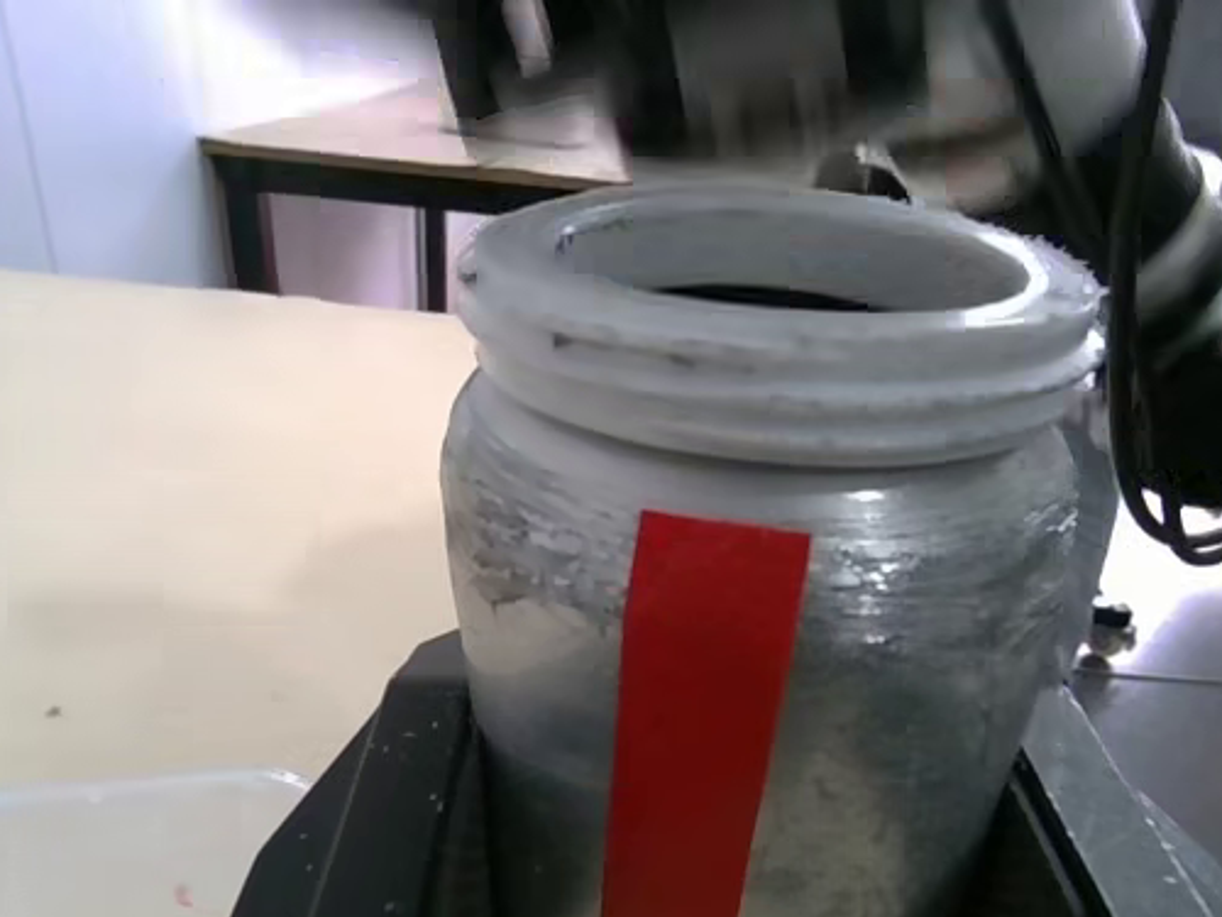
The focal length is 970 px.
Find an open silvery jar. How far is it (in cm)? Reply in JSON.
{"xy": [761, 737], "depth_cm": 5.8}
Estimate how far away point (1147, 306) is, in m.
0.29
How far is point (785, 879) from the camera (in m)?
0.06
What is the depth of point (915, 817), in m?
0.06
